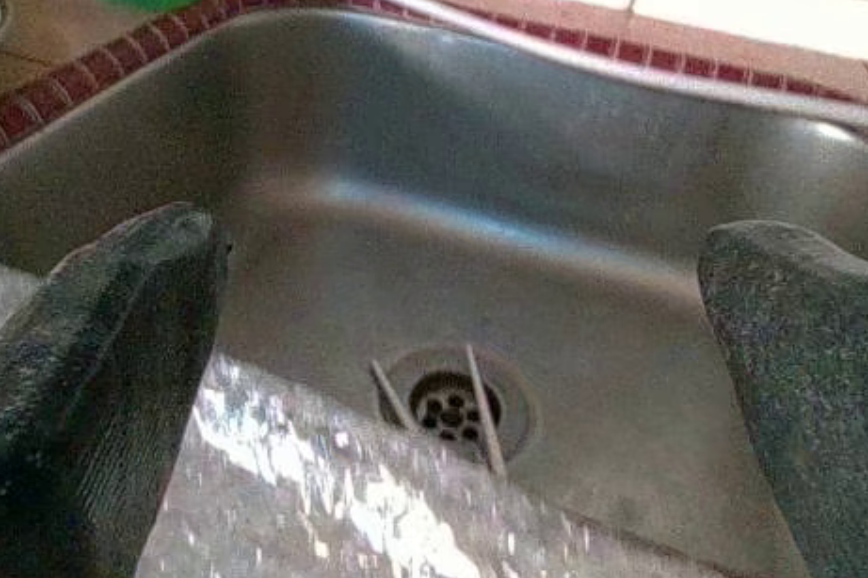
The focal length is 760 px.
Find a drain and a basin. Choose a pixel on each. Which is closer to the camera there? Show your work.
Drain: at (432, 383), depth ≈ 42.6 cm
Basin: at (428, 192), depth ≈ 51.8 cm
Depths: 42.6 < 51.8
Answer: drain
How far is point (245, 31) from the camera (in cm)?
45.5
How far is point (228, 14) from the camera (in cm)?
45.0
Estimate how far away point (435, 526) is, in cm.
14.5
